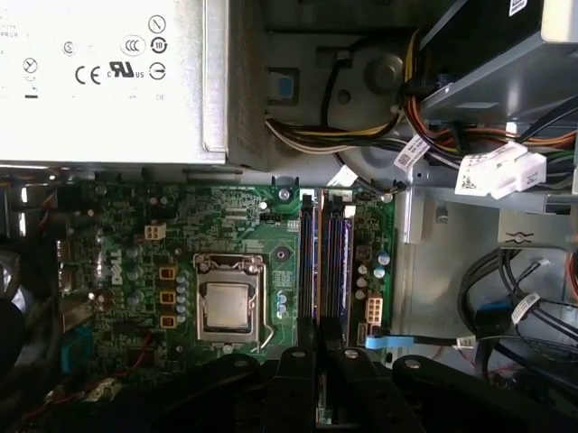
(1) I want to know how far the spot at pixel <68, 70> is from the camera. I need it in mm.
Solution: 108 mm
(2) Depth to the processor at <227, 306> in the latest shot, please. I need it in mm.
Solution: 259 mm
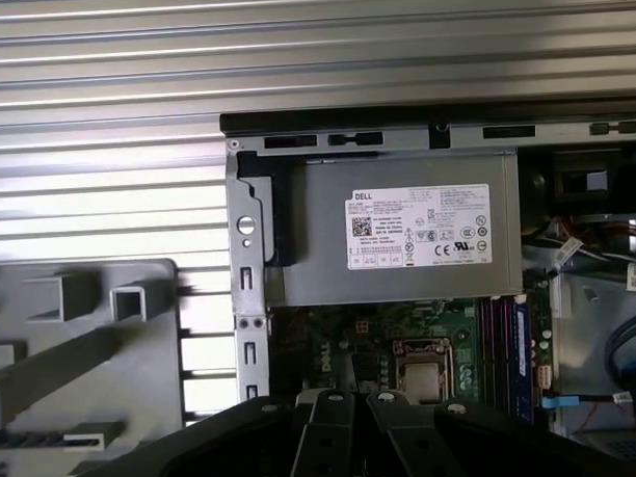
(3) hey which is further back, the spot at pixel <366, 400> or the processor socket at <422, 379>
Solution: the processor socket at <422, 379>
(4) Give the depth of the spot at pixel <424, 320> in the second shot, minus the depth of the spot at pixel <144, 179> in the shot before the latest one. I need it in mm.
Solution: 106 mm
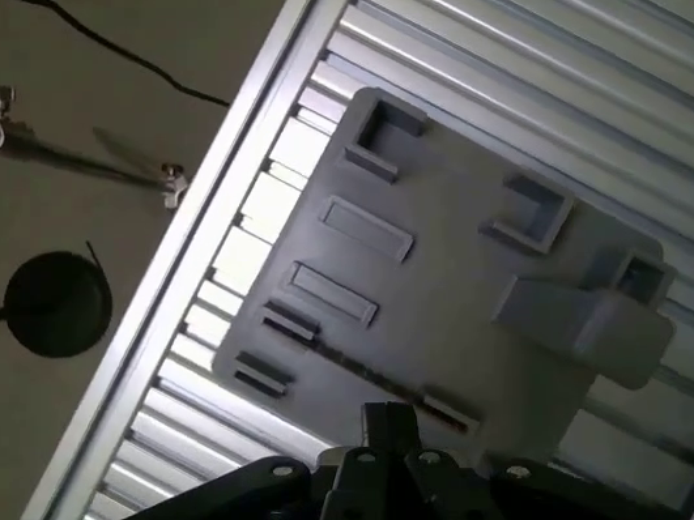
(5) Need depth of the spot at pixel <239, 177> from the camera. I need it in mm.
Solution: 333 mm
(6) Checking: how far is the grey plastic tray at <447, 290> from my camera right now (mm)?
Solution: 322 mm
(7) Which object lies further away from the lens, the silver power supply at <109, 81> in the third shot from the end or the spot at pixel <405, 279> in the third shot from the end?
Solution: the spot at pixel <405, 279> in the third shot from the end
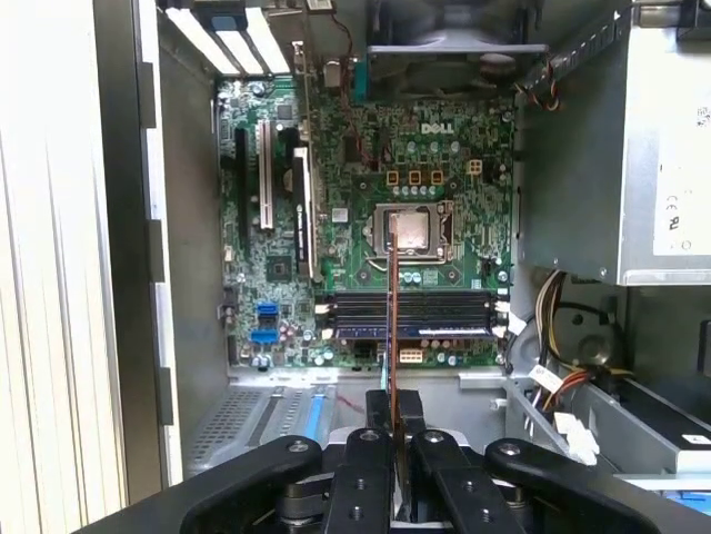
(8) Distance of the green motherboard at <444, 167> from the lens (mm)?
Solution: 364 mm
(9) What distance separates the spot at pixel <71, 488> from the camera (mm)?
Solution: 407 mm
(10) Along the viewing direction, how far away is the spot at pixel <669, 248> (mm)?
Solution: 228 mm
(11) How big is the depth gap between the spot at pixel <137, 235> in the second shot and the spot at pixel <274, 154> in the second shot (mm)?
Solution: 170 mm
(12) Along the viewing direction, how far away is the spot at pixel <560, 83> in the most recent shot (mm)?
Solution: 293 mm
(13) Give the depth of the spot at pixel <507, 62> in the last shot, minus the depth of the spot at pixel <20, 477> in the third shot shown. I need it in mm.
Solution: -951 mm
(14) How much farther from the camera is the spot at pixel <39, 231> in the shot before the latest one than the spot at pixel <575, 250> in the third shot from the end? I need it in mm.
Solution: 824 mm
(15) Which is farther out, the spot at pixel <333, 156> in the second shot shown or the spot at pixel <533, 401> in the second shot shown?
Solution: the spot at pixel <533, 401> in the second shot shown
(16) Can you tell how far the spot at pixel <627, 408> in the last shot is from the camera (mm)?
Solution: 296 mm
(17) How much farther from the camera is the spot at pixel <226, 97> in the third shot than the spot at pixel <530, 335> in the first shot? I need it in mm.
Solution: 861 mm
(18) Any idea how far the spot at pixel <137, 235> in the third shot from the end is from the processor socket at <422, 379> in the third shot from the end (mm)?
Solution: 290 mm
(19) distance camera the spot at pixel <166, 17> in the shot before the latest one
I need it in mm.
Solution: 1133 mm
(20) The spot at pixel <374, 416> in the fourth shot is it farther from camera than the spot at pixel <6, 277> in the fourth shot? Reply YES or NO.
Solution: NO
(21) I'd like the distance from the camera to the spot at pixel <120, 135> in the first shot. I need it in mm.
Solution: 110 mm
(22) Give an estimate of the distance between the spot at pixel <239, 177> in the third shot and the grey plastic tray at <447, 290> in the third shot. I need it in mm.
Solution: 151 mm
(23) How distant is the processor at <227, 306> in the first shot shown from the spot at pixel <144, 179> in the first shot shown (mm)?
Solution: 109 mm
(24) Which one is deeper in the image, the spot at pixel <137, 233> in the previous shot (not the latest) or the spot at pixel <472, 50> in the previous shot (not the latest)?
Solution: the spot at pixel <137, 233> in the previous shot (not the latest)
